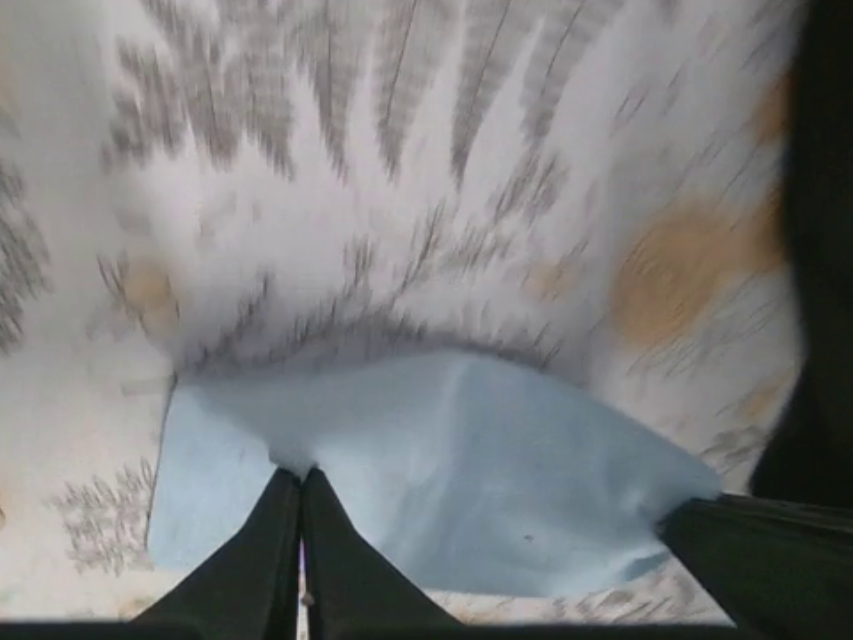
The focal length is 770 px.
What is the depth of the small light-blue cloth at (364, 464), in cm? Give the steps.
Actual size: about 14.0 cm
Endpoints: (162, 448), (716, 492)
Size in the image = sqrt((716 - 162)^2 + (492 - 448)^2) = 556 px
Distance from the camera = focal length * actual size / size in the image = 770 * 14.0 / 556 = 19.4 cm
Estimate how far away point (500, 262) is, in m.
0.20
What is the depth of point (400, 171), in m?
0.18
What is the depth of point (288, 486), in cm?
13.2
